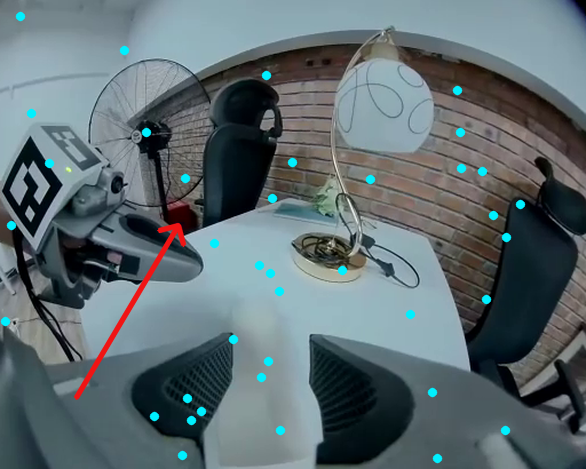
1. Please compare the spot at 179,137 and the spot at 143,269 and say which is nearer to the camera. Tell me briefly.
the spot at 143,269
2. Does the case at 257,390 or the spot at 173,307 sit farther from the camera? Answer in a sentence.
I think the spot at 173,307.
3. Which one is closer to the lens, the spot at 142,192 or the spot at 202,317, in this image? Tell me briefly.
The spot at 202,317, I think.
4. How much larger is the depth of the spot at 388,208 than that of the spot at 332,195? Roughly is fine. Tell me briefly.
Roughly 12 cm.
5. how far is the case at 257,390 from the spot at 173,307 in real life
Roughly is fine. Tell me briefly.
Somewhere around 16 cm.
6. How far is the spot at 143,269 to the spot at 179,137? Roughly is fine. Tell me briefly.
Best guess: 158 cm.
